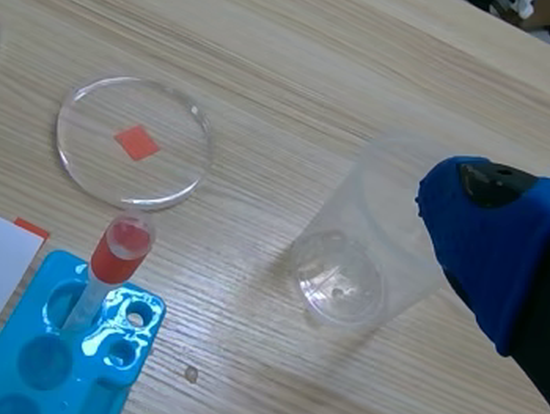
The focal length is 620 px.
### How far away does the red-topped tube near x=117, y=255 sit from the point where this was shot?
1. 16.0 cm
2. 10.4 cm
1. 16.0 cm

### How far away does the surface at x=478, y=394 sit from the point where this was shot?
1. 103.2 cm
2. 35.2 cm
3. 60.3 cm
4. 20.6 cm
2. 35.2 cm

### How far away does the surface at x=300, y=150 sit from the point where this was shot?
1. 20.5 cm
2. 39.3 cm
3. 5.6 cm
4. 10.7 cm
2. 39.3 cm

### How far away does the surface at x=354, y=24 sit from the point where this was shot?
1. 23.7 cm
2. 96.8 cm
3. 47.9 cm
3. 47.9 cm

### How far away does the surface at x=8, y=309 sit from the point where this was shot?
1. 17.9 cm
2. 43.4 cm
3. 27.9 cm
3. 27.9 cm

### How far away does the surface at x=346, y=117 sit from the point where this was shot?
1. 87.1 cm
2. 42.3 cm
2. 42.3 cm

